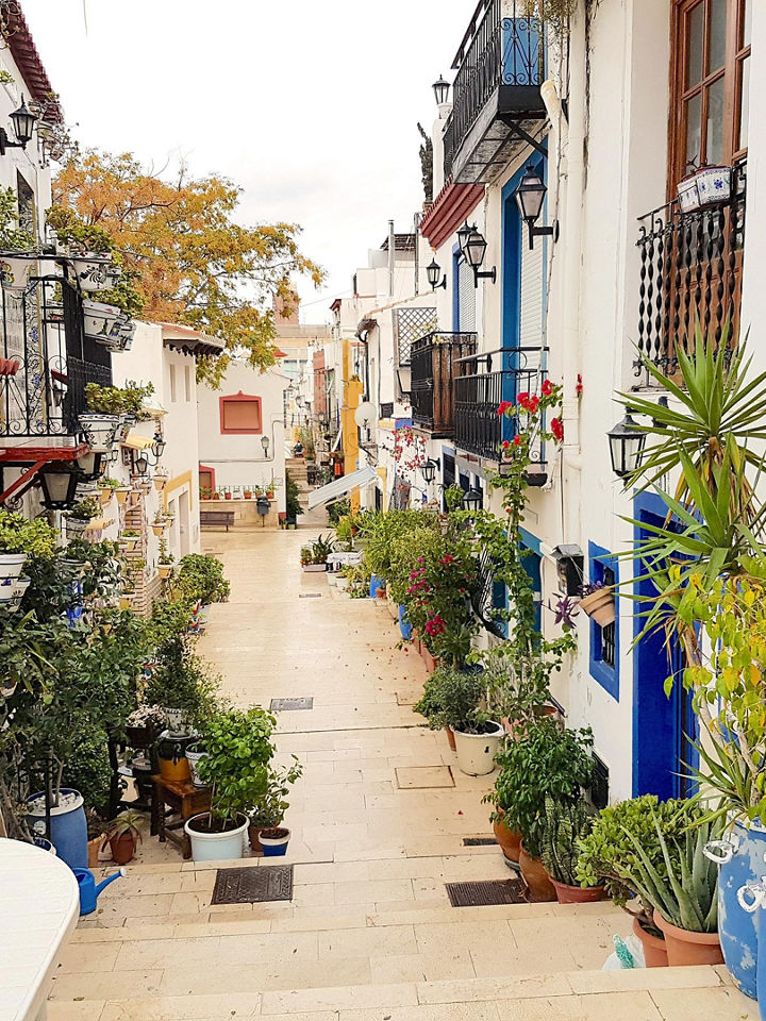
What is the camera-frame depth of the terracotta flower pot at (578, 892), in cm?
707.0
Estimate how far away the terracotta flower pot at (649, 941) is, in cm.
507.4
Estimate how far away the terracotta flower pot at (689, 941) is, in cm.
473.0
